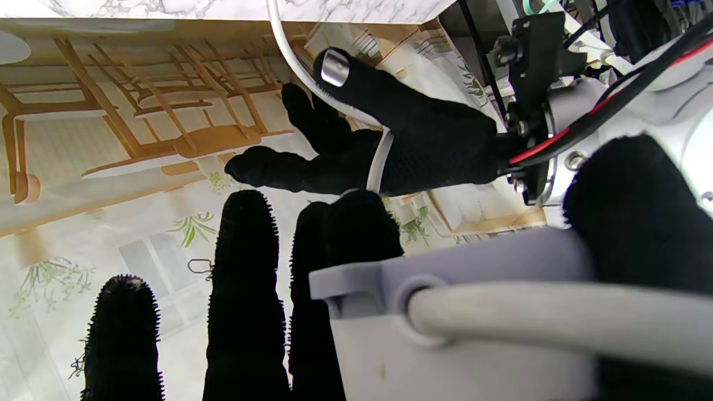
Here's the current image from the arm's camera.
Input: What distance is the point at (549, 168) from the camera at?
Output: Roughly 0.234 m from the viewpoint.
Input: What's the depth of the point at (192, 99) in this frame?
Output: 0.751 m or so.
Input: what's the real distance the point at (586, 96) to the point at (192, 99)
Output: 0.708 m or so.
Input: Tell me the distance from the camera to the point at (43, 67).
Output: I'd estimate 0.629 m.
